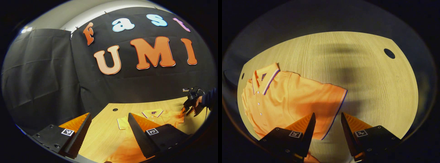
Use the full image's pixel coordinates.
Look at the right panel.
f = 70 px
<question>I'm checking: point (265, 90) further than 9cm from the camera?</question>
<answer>yes</answer>
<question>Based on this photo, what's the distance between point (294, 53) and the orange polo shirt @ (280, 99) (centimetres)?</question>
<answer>Measured in 3D, the distance from point (294, 53) to the orange polo shirt @ (280, 99) is 17.0cm.</answer>
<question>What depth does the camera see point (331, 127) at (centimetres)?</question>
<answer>Measured from the camera, point (331, 127) is 13.0cm away.</answer>
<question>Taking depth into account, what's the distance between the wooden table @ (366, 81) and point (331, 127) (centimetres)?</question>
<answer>As the crow flies, the wooden table @ (366, 81) to point (331, 127) is 14.5cm.</answer>
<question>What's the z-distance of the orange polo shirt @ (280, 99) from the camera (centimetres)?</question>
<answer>The distance from the camera to the orange polo shirt @ (280, 99) comes out to 15.1cm.</answer>
